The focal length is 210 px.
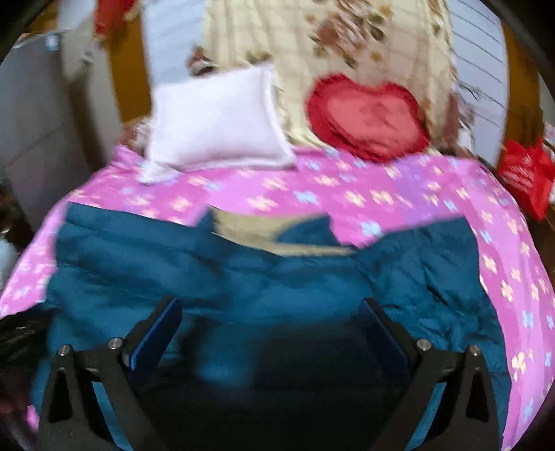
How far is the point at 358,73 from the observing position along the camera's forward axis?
21.17 inches

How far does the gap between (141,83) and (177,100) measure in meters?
0.614

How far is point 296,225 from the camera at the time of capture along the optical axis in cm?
23.7

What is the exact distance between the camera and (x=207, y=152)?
1.650ft

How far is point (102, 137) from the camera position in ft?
3.486

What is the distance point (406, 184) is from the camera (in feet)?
1.387

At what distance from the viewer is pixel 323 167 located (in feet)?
1.705

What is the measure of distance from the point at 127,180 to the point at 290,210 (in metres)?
0.531

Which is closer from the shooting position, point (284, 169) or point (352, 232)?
point (352, 232)

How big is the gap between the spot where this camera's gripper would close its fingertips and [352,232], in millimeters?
218

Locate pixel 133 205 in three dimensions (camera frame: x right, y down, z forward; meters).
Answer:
(-0.315, -0.073, 0.421)

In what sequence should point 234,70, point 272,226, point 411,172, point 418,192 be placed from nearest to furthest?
point 272,226 → point 418,192 → point 411,172 → point 234,70

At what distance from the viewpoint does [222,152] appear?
0.508 m

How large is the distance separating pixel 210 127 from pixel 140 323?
538mm

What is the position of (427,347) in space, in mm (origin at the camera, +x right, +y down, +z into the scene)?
(62, 43, 56)

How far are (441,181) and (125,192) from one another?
33.85 inches

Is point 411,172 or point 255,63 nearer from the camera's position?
point 411,172

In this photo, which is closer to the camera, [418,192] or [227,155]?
[418,192]

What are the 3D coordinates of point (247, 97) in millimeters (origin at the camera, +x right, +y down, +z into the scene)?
(-58, -395, 508)

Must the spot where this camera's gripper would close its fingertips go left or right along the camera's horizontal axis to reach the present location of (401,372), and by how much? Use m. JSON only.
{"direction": "right", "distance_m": 0.048}

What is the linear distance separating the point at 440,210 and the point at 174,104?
751 millimetres

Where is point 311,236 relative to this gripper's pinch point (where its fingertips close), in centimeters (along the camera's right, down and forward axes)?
(4.8, -3.7, 10.5)

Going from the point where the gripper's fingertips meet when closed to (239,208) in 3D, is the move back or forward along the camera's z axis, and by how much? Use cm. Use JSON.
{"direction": "forward", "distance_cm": 23.8}

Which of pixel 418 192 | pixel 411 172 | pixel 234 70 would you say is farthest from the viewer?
pixel 234 70

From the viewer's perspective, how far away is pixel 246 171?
0.477 metres

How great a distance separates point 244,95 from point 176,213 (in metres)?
0.396

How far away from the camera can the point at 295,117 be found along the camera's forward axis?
25.19 inches
